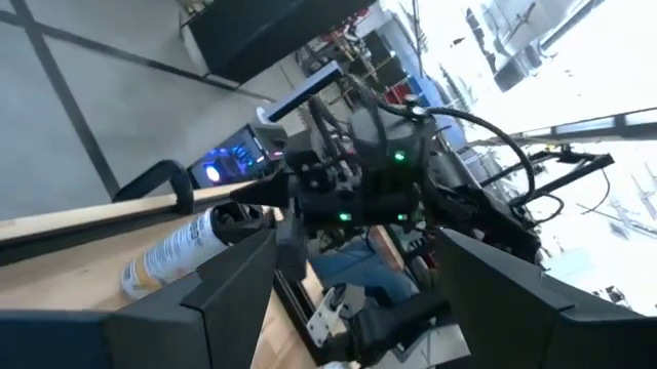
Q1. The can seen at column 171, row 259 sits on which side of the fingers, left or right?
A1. Left.

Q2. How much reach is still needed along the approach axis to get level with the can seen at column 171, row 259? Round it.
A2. About 9 inches.

